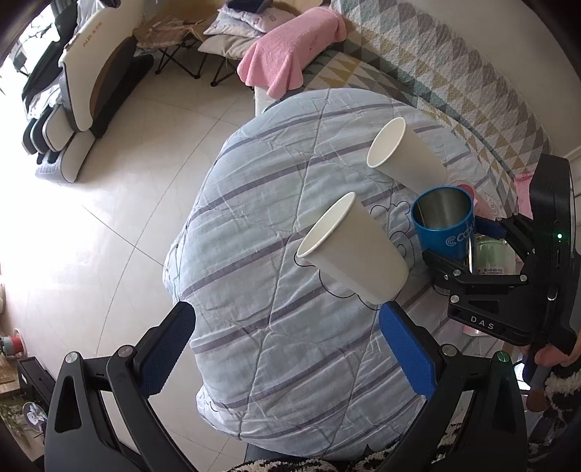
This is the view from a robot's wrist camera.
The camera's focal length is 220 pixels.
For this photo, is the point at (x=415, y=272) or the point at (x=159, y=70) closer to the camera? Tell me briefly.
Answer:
The point at (x=415, y=272), it seems.
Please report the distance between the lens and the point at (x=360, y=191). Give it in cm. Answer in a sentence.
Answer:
It's about 24.3 centimeters away.
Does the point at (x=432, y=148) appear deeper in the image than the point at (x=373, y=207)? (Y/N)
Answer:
Y
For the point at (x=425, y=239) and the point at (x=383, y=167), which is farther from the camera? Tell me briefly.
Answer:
Probably the point at (x=383, y=167).
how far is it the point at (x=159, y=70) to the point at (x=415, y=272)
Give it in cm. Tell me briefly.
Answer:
Around 187.0 centimeters, point to point.
